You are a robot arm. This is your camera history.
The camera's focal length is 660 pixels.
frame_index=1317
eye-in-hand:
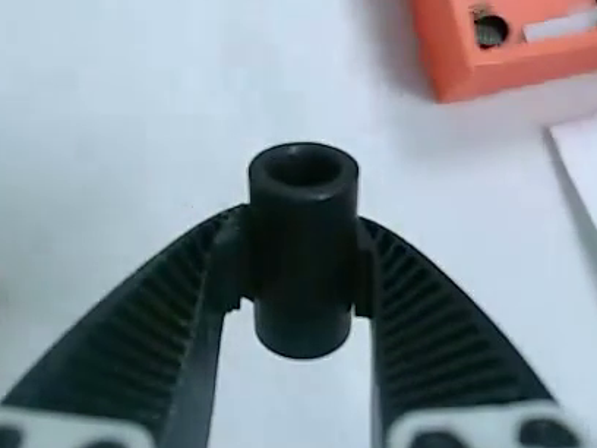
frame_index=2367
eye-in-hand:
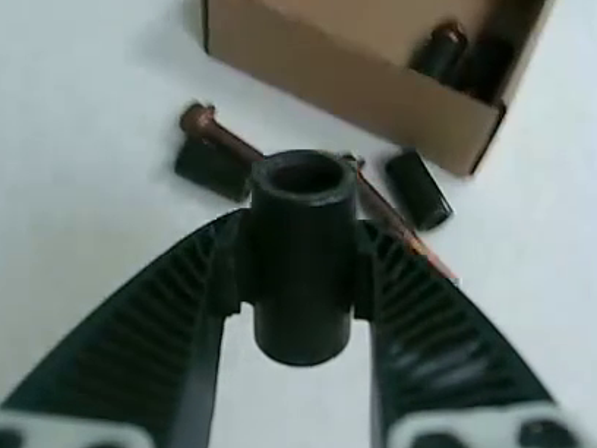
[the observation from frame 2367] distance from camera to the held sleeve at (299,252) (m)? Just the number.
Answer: 0.122
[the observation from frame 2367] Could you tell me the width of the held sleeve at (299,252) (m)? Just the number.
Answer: 0.021
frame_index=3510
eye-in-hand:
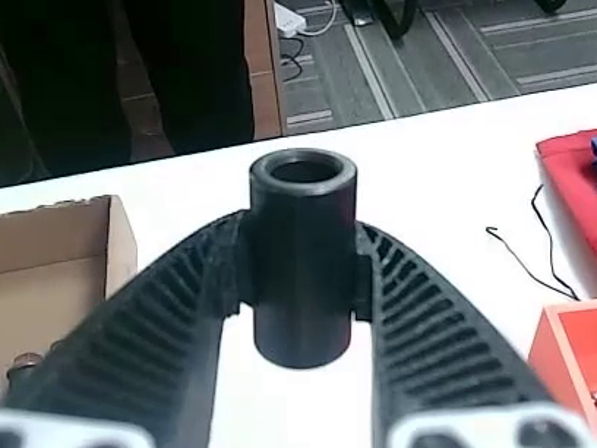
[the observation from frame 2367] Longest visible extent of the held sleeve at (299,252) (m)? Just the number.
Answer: 0.045
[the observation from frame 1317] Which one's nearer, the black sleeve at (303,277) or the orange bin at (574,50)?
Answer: black sleeve
